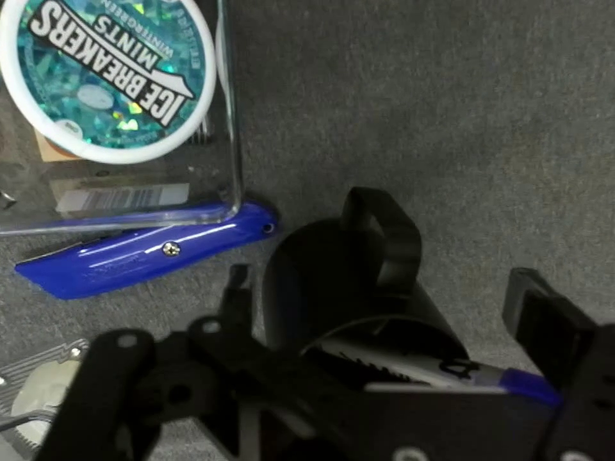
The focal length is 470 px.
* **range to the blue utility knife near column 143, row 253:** 25.2 cm.
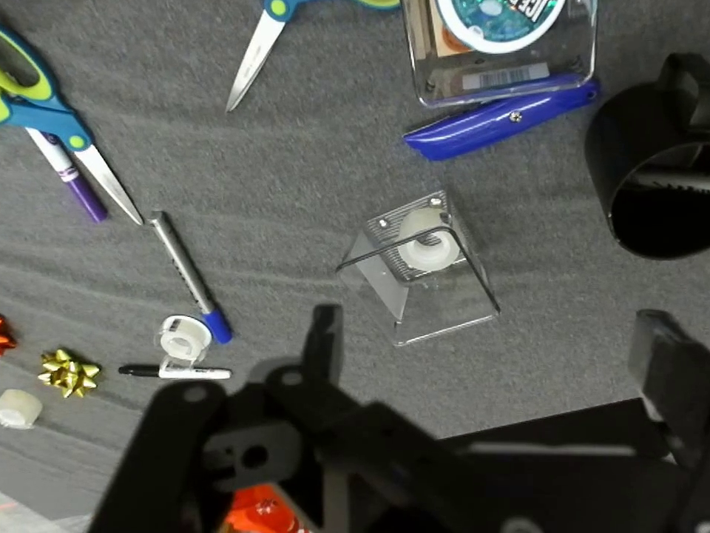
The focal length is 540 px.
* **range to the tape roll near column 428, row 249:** 46.8 cm.
